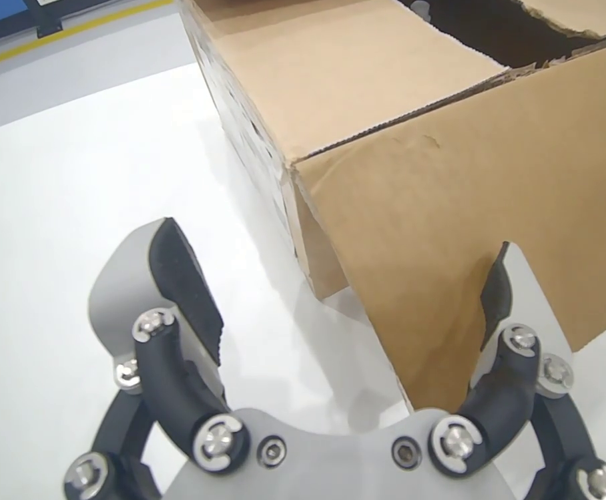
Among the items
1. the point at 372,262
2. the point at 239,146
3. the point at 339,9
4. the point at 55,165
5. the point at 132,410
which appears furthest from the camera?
the point at 55,165

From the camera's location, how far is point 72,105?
408mm

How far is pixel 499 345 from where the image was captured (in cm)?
7.9

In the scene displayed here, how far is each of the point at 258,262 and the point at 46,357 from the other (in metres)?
0.180

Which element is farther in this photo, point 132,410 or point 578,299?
point 578,299

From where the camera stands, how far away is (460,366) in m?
0.122

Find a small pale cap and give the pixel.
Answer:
[422,9]

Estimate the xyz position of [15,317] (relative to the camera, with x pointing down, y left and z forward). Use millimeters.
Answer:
(56, 241, 285)

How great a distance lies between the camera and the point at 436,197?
0.408 feet

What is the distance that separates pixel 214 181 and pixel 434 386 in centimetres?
28.5

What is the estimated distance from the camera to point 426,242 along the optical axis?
0.123 m

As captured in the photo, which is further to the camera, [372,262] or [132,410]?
[372,262]

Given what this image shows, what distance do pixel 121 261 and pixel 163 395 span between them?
3.8 cm

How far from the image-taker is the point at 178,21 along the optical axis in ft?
5.344

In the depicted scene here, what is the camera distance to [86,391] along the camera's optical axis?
0.252 m

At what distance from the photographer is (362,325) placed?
0.828ft

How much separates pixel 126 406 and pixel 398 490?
0.218 feet

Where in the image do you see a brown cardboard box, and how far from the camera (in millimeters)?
(371,68), 146 millimeters

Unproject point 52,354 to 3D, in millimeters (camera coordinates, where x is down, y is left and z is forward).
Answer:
(82, 196, 268)
